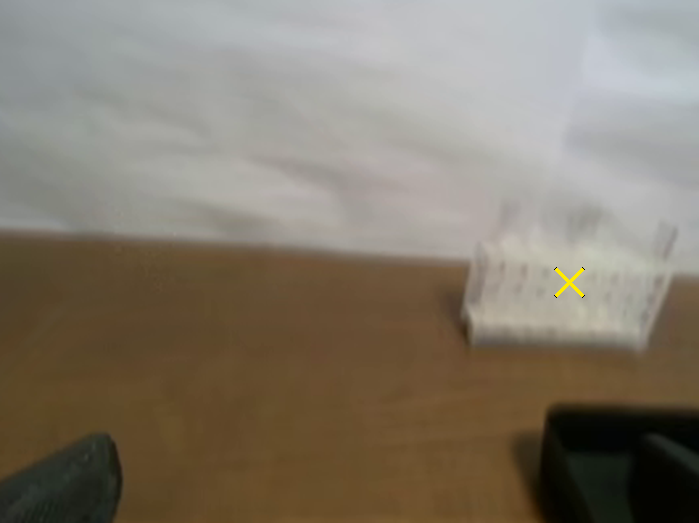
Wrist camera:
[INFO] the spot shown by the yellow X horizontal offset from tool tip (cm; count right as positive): +17
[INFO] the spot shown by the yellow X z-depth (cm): 48
